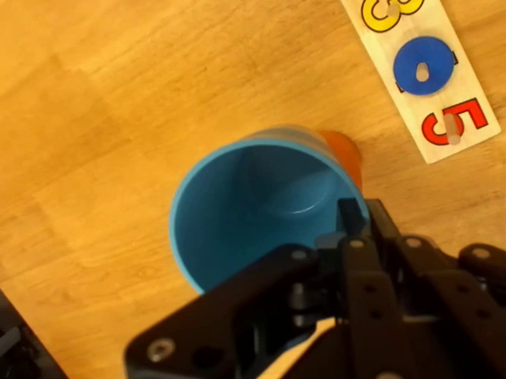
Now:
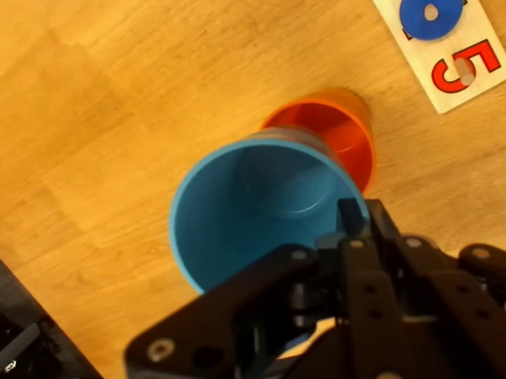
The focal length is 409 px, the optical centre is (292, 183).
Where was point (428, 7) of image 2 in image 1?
[421, 66]
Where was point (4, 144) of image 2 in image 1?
[0, 160]
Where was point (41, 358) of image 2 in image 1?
[20, 363]
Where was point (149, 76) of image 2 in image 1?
[148, 105]
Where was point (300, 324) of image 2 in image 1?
on the gripper
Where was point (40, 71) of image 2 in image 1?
[41, 92]
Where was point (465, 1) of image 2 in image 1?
[456, 61]
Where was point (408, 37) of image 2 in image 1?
[400, 90]
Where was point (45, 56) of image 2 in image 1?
[47, 79]
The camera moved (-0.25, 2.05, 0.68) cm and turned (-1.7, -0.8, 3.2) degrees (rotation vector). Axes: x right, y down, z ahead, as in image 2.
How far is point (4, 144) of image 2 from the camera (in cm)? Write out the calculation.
Same point in image 1: (0, 160)
Lens distortion: small
With the camera's turn undone = (0, 160) rotated by (1.7, 0.8, -3.2) degrees = (7, 164)
Shift in y = 164 − 144 = 20 px
Pixels from centre = 164 − 183 = -19 px
Depth = (focal length × move down − pixels from centre × move ahead) / shift = (409 × 2.05 − (-19) × 0.68) / 20 = (838.45 − (-12.92)) / 20 = 851.37 / 20 = 42.6 cm
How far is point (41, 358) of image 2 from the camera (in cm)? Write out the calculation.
Same point in image 1: (20, 363)
Lens distortion: small
With the camera's turn undone = (20, 363) rotated by (1.7, 0.8, -3.2) degrees = (41, 362)
Shift in y = 362 − 358 = 4 px, too small to triangulate
Depth by eye ≈ 176.0 cm
